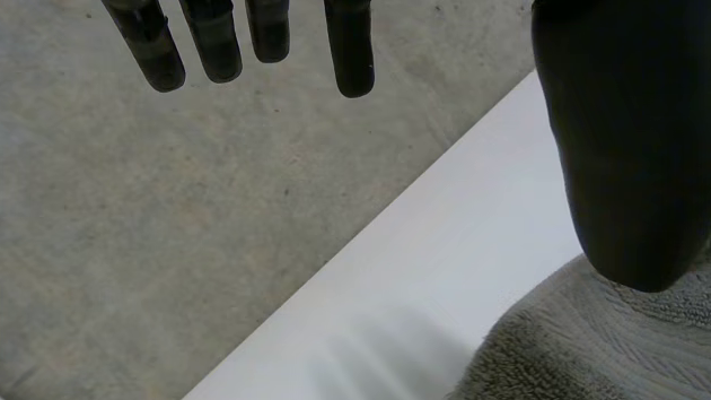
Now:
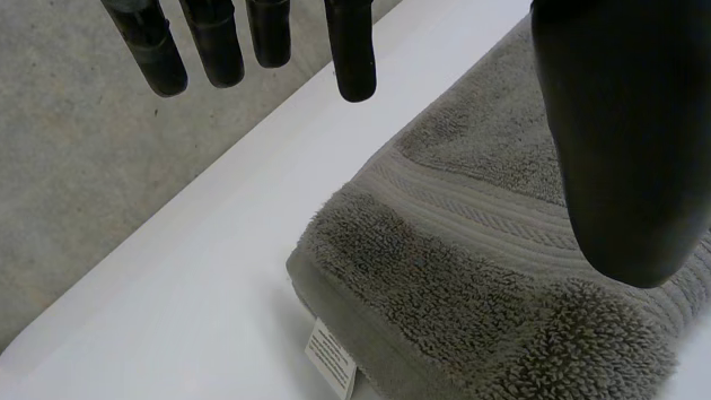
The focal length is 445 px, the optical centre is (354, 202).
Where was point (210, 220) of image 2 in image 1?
[357, 321]
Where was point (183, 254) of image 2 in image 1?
[329, 366]
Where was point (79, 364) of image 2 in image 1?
out of view
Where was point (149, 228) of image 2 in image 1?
[277, 324]
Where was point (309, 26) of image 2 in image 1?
[446, 92]
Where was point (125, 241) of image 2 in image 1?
[250, 336]
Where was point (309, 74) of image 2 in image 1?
[446, 144]
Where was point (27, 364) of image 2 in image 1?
out of view
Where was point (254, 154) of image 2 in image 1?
[397, 237]
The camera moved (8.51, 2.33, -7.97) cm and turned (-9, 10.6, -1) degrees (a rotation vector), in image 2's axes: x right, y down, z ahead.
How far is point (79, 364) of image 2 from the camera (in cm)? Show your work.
Same point in image 1: out of view, so can't triangulate
Depth ≈ 40.4 cm
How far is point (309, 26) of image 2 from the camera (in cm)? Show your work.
Same point in image 1: (446, 92)
Lens distortion: small
Corrected for the turn = (446, 92) rotated by (9, -10.6, 1) degrees = (367, 18)
Disparity in x = 367 - 309 = 58 px
Pixels from centre = 367 - 354 = 13 px
Depth = (focal length × move right - pixels from centre × move ahead) / disparity = (445 × 8.51 - 13 × (-7.97)) / 58 = (3786.95 - (-103.61)) / 58 = 3890.56 / 58 = 67.1 cm
